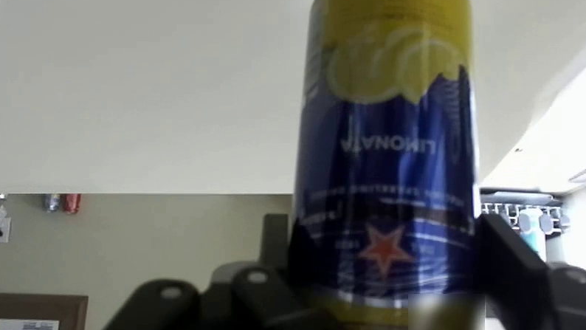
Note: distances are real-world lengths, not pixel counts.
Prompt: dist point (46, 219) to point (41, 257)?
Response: ~15.9 centimetres

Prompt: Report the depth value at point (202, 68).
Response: ~27.6 centimetres

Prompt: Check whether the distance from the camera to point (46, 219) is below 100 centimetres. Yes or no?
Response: no

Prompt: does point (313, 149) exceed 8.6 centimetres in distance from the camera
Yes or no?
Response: yes

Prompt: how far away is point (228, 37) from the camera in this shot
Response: ~24.8 centimetres

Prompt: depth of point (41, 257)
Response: ~220.5 centimetres

